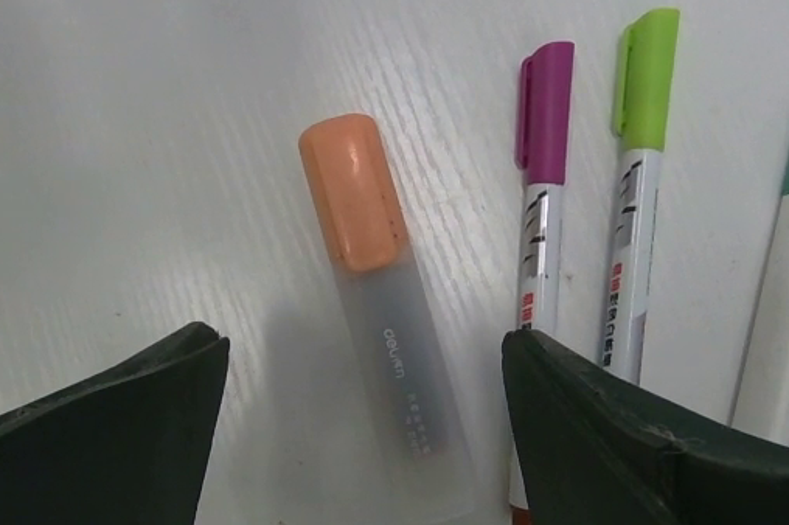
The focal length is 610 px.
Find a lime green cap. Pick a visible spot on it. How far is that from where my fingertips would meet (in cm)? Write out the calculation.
Where the fingertips would meet: at (361, 339), depth ≈ 14.9 cm
Lime green cap: at (646, 50), depth ≈ 17.4 cm
Forward = object depth − fingertip depth = 17.4 − 14.9 = 2.5 cm
Right of the fingertips ≈ 8.1 cm
Down from the fingertips ≈ -7.9 cm
Straight-line distance = √(forward² + right² + down²) = √(2.5² + 8.1² + (-7.9)²) = 11.6 cm
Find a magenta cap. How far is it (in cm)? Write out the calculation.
Location: (547, 72)
Opposite edges: (539, 183), (548, 43)
Apparent size = √((548 − 539)² + (183 − 43)²) = 140 px
Physical size ≈ 4.0 cm
Depth = focal length × physical size ÷ apparent size = 610 × 4.0 ÷ 140 = 17.4 cm
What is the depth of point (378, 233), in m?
0.17
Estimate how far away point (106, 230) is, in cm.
18.6
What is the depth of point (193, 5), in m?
0.19
